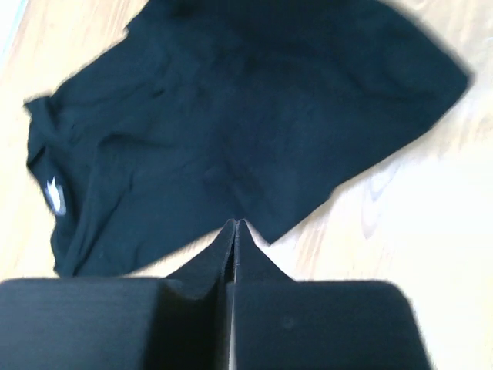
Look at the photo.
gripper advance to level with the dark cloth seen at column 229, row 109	18.9 cm
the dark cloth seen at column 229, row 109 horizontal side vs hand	Left
